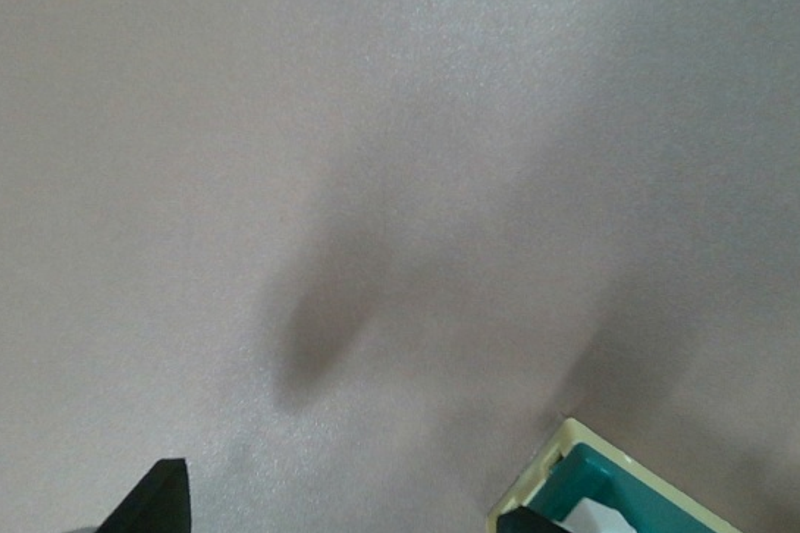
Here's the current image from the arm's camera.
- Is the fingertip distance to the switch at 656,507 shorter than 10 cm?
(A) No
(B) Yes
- B
